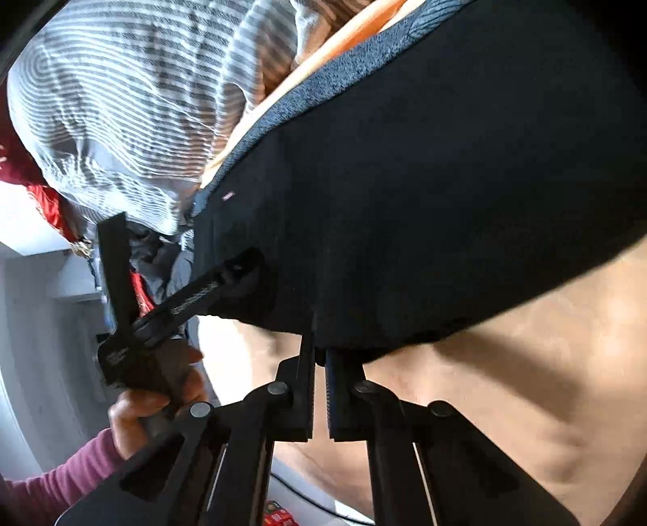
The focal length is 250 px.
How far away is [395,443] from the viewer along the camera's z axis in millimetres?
52

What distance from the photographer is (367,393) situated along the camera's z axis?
77 millimetres

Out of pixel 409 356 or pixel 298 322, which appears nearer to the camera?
pixel 409 356

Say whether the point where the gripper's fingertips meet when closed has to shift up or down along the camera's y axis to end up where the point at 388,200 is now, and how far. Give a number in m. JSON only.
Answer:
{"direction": "up", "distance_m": 0.074}

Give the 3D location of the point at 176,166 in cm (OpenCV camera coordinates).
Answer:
(-26.9, -20.5, 38.0)

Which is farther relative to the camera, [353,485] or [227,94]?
[227,94]

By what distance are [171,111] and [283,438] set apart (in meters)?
0.41

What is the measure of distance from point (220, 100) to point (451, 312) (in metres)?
0.33

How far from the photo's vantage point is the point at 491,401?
3.32 inches

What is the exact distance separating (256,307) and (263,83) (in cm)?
23.1

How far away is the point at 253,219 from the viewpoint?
0.20 meters

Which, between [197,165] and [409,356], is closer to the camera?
[409,356]

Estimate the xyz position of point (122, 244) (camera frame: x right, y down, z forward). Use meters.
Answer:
(-0.127, -0.021, 0.123)

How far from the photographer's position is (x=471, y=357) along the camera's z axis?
0.10m

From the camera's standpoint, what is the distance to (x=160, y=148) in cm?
33.0

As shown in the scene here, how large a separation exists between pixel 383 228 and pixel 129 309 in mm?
156

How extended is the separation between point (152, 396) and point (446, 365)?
7.24 inches

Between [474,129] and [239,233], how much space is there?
20.2 cm

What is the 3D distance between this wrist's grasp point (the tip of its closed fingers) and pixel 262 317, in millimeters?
82

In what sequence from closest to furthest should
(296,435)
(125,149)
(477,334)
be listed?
(296,435)
(477,334)
(125,149)

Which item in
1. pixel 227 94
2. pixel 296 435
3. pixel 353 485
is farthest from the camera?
pixel 227 94

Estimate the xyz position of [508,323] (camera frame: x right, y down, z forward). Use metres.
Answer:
(0.082, 0.021, 0.084)

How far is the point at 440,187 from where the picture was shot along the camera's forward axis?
0.10m

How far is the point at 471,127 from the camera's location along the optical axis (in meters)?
0.08

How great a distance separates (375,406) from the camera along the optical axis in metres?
0.07

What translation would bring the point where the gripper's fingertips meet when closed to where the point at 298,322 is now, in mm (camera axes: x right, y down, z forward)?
(-15, -4, 41)

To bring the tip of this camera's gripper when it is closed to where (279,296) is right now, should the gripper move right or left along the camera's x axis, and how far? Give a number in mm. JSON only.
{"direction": "left", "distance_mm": 30}
